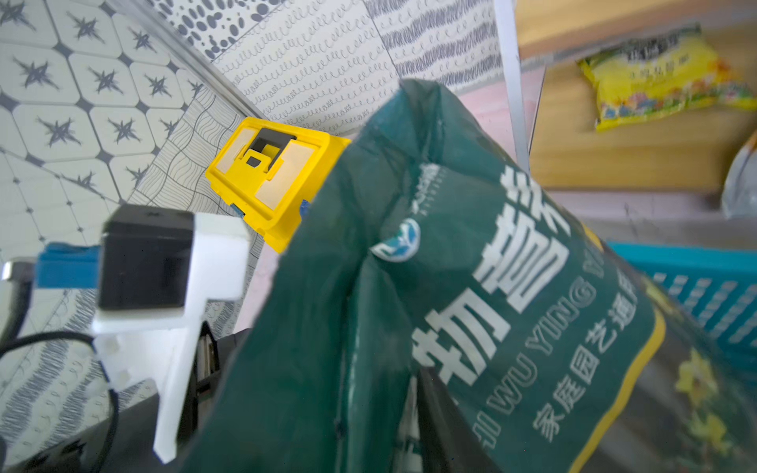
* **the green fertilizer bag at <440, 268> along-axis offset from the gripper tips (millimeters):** 28
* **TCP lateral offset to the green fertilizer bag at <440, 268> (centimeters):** 2.6 right
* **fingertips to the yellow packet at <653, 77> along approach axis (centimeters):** 25.6
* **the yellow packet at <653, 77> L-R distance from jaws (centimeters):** 29.1 right
